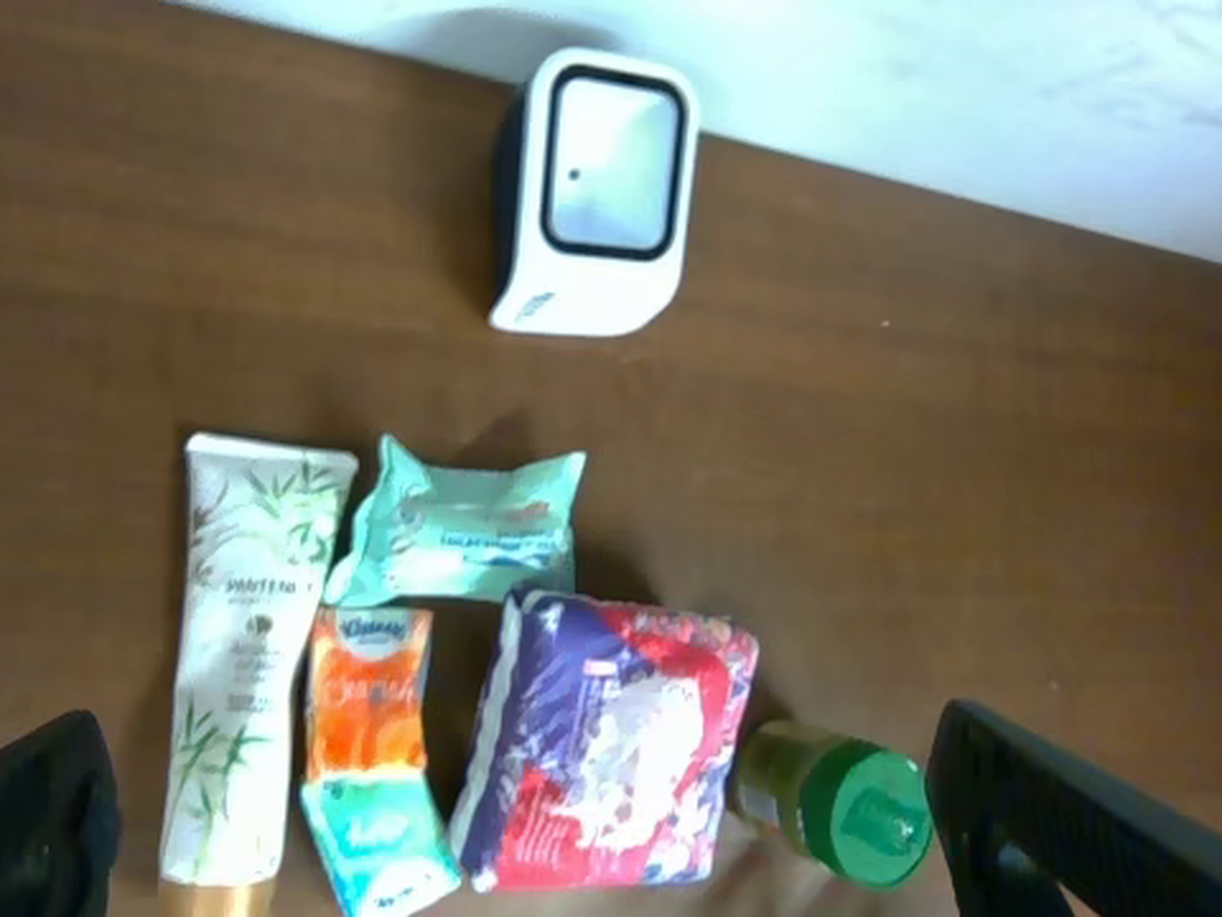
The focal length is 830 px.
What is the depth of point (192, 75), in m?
0.405
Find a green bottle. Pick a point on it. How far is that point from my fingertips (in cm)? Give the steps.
Where the fingertips would meet: at (518, 753), depth ≈ 9.5 cm
Green bottle: at (826, 790), depth ≈ 39.9 cm
Ahead = object depth - fingertip depth = 39.9 - 9.5 = 30.4 cm
Right of the fingertips ≈ 14.6 cm
Down from the fingertips ≈ 12.7 cm
Distance = sqrt(ahead^2 + right^2 + down^2) = sqrt(30.4^2 + 14.6^2 + 12.7^2) = 36.0 cm
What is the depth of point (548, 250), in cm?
39.2
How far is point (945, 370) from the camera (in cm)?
56.4
